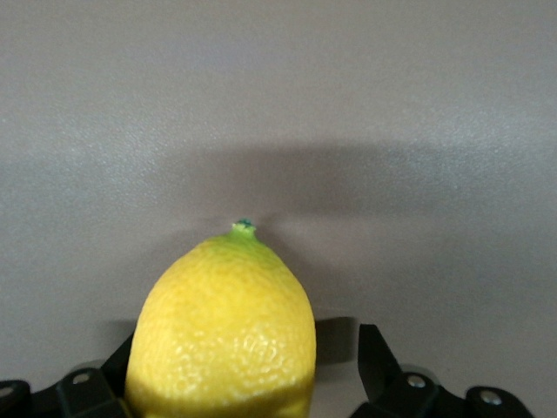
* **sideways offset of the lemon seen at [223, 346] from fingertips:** 0.5 cm to the left
